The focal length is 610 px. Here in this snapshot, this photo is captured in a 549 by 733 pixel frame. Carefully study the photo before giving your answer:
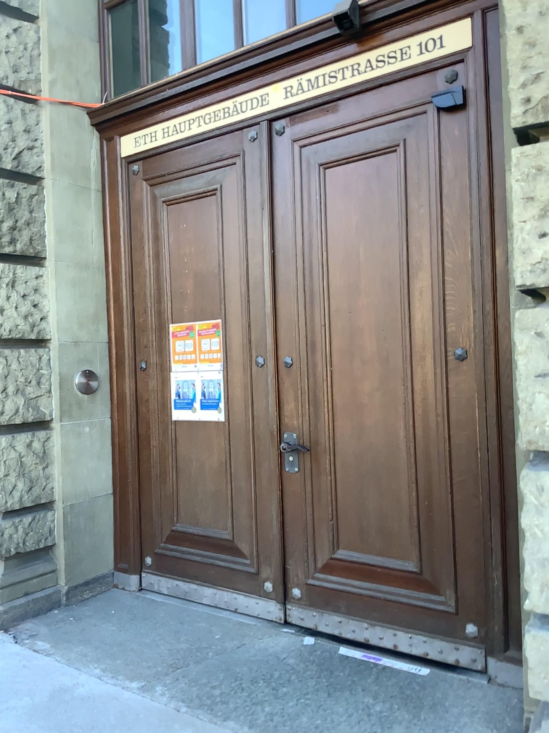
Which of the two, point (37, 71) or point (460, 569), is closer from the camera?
point (460, 569)

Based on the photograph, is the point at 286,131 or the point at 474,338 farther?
the point at 286,131

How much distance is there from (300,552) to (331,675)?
64 cm

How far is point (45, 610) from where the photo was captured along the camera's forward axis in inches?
143

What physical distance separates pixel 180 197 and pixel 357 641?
8.89ft

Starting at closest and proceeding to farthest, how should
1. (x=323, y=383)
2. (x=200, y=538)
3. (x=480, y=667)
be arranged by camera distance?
(x=480, y=667), (x=323, y=383), (x=200, y=538)

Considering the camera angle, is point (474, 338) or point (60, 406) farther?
point (60, 406)

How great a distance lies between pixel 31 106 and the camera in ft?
12.1

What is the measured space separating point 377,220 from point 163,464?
201 cm

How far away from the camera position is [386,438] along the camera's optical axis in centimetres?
300

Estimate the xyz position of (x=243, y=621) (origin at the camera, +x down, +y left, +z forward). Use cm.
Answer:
(147, 17, 340)

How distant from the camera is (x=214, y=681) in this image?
9.13 ft

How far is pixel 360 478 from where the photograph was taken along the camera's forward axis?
121 inches

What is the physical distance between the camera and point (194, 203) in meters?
3.68

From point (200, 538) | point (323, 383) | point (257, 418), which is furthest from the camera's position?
point (200, 538)

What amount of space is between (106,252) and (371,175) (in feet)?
6.35

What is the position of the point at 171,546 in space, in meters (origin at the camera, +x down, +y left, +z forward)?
(1.17, 0.63, 3.77)

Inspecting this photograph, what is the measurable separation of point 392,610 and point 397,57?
2.69 m

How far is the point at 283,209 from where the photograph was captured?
3.31 metres

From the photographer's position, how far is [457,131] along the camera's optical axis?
109 inches

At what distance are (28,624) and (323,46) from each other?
140 inches

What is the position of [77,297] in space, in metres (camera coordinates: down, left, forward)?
(-0.39, 1.26, 3.89)

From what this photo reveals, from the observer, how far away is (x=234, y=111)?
348cm
